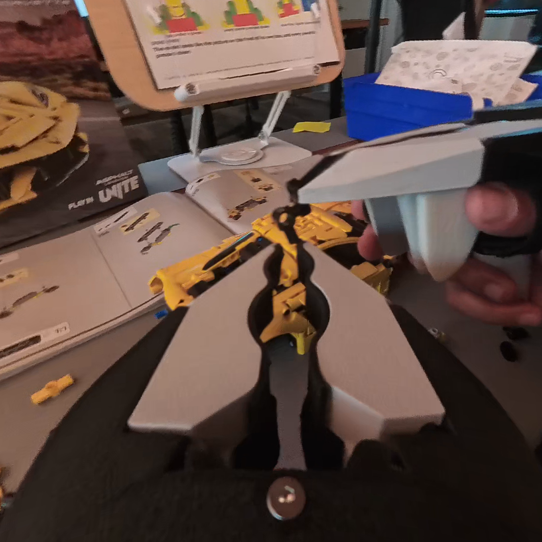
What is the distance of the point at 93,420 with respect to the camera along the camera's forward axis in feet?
0.22

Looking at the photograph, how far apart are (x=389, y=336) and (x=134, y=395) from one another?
0.204ft

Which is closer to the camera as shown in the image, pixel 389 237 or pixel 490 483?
pixel 490 483

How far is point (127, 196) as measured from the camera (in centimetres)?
46.7

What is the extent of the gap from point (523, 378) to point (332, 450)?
142 millimetres

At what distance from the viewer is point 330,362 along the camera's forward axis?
7.6cm

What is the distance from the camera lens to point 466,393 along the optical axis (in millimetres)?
67

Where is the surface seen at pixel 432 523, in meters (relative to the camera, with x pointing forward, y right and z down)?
(0.045, 0.024, 0.037)

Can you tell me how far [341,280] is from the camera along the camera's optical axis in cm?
10.4

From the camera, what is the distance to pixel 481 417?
0.06 meters

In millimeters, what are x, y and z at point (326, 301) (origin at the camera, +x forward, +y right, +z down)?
(97, 17, 9)

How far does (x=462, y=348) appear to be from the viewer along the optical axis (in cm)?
23.2

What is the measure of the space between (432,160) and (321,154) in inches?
19.80

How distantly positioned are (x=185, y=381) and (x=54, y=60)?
440 mm

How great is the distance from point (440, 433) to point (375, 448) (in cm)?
1.4

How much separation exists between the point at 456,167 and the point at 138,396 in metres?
0.12

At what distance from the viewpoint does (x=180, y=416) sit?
2.61 inches

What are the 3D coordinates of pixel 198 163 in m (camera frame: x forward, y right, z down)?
(0.572, -0.123, -0.186)

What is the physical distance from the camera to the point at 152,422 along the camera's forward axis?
6.6 centimetres

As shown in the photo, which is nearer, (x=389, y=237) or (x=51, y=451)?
(x=51, y=451)
